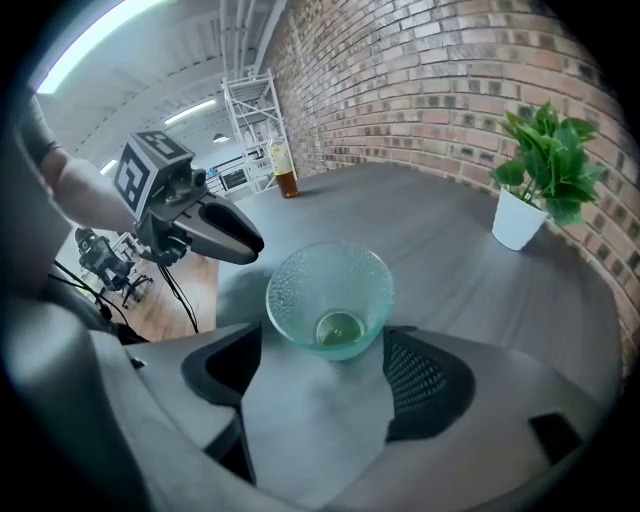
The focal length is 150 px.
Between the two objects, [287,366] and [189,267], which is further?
[189,267]

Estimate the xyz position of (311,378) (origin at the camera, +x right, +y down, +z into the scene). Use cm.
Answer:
(-0.9, 12.3, 12.0)

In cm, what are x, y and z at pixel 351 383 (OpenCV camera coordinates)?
(2.9, 12.2, 11.1)

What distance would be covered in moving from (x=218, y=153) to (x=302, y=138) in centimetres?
409.9

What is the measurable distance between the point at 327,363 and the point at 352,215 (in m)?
0.288

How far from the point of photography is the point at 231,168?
379.1 centimetres

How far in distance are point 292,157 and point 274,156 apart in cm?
189.4

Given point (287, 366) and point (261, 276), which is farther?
point (261, 276)

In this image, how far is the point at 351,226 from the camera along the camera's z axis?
300 millimetres

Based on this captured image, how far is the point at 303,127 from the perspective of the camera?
1264mm

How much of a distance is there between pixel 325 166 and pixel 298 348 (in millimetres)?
1448

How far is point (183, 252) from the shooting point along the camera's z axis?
0.163 m

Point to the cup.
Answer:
[330, 294]

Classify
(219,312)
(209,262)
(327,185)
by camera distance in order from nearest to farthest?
(219,312) < (327,185) < (209,262)

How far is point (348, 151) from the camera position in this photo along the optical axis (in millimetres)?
912

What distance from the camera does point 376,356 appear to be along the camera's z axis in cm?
12.6

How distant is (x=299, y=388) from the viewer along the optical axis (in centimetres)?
11.4

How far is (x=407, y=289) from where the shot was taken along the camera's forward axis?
0.174m
